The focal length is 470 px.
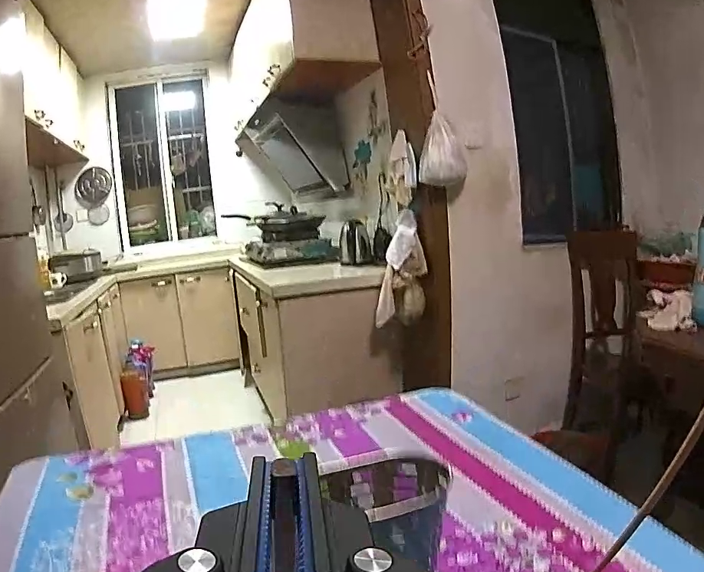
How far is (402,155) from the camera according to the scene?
64.71 inches

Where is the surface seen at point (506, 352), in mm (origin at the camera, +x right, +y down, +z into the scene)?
(616, 246, 1792)

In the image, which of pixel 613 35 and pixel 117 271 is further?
pixel 117 271

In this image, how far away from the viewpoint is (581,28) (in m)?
1.93

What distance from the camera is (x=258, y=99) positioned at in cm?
231.3

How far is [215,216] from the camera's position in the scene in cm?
355.3

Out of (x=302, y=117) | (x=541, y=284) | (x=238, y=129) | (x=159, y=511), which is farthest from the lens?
(x=238, y=129)

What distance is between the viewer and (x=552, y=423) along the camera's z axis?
77.80 inches

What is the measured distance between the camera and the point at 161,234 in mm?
3403

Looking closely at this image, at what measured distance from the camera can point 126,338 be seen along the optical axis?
9.018 feet

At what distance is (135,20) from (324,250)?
5.798 feet

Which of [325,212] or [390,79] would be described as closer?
[390,79]

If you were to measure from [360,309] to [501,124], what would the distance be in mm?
909

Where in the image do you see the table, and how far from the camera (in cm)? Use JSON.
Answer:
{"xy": [551, 505], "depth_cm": 47.8}

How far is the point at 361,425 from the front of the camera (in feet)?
2.33

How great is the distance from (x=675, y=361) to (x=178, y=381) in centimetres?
288.8

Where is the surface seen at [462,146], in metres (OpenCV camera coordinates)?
(0.395, -0.492, 1.590)

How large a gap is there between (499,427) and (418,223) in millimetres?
1087

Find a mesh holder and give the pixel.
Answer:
(394,513)
